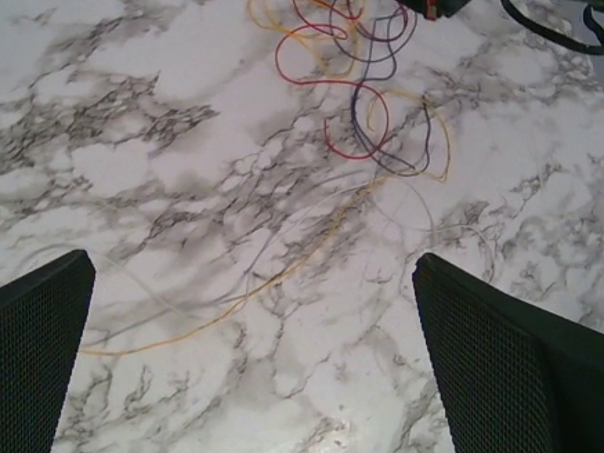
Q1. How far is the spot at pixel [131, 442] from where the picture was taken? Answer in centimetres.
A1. 36.0 centimetres

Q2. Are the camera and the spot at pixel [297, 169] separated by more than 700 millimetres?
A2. no

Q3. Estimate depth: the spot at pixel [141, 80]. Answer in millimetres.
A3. 411 millimetres

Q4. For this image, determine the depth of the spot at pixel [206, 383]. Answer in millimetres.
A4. 394 millimetres

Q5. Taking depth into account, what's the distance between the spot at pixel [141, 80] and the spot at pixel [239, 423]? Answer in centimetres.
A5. 27.0 centimetres

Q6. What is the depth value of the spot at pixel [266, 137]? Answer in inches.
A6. 18.1 inches

